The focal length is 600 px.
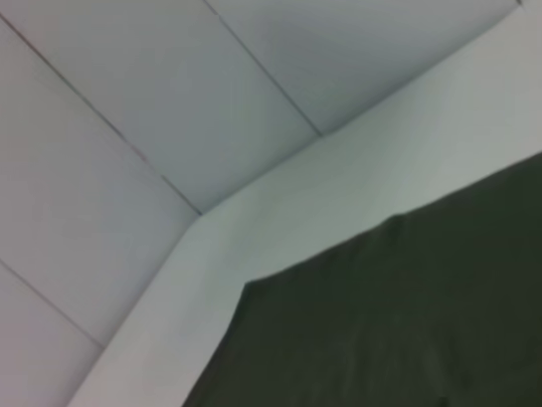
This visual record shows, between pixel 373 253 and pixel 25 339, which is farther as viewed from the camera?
pixel 25 339

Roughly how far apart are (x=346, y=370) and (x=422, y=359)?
0.249ft

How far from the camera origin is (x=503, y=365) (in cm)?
36.9

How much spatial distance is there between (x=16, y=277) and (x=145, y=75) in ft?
1.392

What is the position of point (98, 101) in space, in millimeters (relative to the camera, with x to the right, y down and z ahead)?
(-342, -204, 1212)

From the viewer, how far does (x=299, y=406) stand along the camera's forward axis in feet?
1.623

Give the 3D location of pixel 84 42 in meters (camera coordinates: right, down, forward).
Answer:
(-0.348, -0.301, 1.138)

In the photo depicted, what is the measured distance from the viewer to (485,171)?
22.43 inches

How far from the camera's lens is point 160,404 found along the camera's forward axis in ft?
2.328

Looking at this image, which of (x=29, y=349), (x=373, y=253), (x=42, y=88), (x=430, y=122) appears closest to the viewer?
(x=373, y=253)

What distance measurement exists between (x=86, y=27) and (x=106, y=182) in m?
0.293

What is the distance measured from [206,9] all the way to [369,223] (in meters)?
0.539

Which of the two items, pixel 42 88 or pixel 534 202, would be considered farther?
pixel 42 88

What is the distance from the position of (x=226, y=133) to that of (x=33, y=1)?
0.422 m

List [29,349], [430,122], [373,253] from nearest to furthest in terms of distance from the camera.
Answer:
[373,253]
[430,122]
[29,349]

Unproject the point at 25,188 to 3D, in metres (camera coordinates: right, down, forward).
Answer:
(-0.429, -0.026, 1.076)

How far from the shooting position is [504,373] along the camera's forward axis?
364mm

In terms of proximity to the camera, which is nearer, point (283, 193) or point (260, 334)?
point (260, 334)

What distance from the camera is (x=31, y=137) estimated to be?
1.116m

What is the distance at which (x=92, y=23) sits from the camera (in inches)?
43.60

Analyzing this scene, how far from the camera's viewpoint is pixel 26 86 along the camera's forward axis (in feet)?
3.752

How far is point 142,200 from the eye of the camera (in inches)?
48.93

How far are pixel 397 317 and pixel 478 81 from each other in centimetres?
39.9
